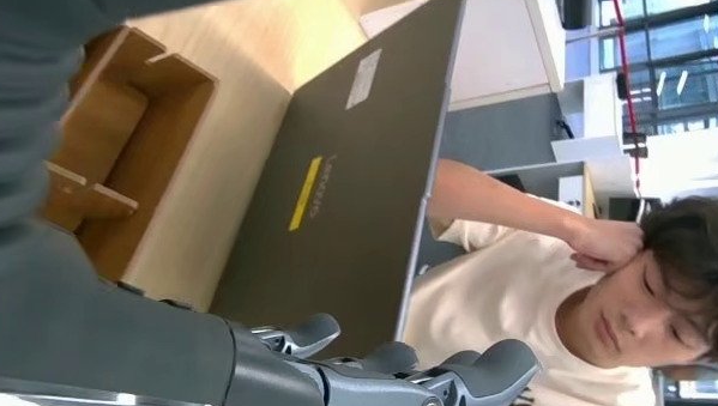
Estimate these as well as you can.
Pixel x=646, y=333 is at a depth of 579 millimeters.
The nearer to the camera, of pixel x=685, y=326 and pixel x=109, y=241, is pixel x=109, y=241.
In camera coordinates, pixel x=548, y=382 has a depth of 784 millimeters.
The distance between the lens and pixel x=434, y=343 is 886 millimeters.
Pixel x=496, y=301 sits 841 millimeters from the camera.
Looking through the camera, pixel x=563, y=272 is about 792 millimeters away.
